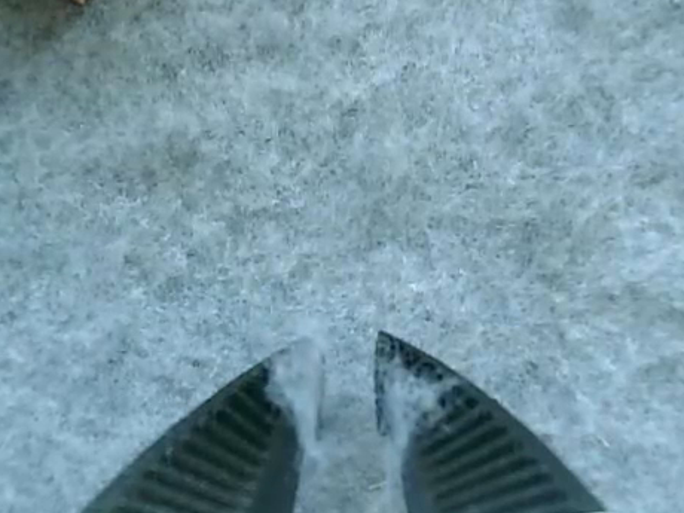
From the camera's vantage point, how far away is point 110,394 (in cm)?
13.7

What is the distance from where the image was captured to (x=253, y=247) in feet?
0.445

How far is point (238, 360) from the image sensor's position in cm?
13.4

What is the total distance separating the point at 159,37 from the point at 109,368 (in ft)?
0.227

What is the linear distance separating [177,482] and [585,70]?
0.339ft

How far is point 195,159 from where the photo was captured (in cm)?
13.9

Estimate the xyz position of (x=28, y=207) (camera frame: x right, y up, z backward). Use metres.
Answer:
(-0.066, 0.010, -0.143)

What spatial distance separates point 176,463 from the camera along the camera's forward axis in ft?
0.302

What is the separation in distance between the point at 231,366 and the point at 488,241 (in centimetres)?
5.7

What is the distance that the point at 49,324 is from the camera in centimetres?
14.0

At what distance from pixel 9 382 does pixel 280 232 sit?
0.064 m

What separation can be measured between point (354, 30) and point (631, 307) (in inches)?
3.01

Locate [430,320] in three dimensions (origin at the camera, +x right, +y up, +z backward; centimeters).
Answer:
(1.7, -1.2, -13.0)

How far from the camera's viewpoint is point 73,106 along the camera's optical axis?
14.3 cm

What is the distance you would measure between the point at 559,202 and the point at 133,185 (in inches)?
3.39

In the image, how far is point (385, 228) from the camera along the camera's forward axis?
13.2 centimetres

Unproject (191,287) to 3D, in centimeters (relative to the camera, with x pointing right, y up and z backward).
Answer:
(-3.1, -0.6, -13.7)

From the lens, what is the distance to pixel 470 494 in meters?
0.095
